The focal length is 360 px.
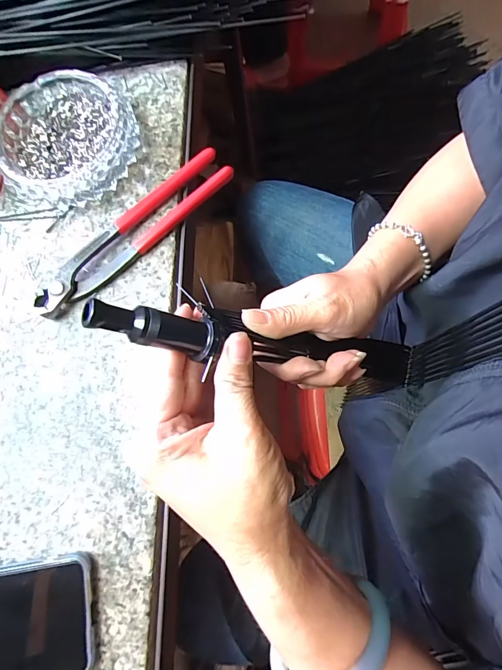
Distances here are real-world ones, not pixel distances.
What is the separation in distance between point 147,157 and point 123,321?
23.4cm

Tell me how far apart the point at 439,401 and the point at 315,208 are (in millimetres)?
298

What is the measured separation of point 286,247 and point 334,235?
61 millimetres

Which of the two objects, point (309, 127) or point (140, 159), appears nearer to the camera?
point (140, 159)

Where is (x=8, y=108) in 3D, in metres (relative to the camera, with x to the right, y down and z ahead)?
(-0.219, -0.204, 0.326)

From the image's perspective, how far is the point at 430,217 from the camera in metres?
0.272

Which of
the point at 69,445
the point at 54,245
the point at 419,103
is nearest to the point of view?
the point at 69,445

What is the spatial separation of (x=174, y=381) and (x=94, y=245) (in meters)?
0.179

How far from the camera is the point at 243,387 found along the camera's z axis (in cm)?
18.4

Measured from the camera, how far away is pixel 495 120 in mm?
267

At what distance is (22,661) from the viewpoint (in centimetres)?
23.8

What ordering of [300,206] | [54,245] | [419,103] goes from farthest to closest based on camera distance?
[419,103], [300,206], [54,245]

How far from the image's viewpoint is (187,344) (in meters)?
0.181

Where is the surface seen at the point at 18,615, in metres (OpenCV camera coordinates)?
(-0.157, 0.190, 0.245)

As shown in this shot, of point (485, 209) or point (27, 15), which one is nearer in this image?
point (485, 209)

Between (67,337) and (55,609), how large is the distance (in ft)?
0.635

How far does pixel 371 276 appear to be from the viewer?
24.7cm

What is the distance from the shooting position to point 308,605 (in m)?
0.172

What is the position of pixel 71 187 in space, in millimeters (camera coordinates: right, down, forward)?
(-155, -127, 312)

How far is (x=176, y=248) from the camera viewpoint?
0.312 meters

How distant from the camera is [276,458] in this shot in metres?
0.173

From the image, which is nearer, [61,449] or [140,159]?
[61,449]

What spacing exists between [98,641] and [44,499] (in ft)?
0.339
